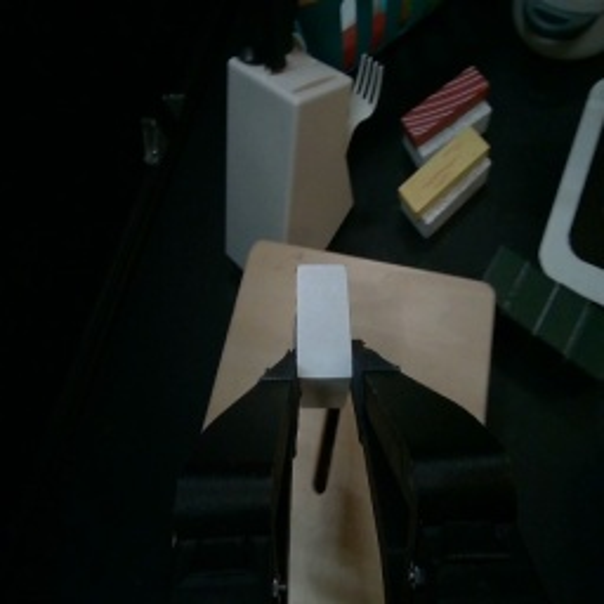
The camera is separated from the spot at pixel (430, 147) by 314 millimeters.
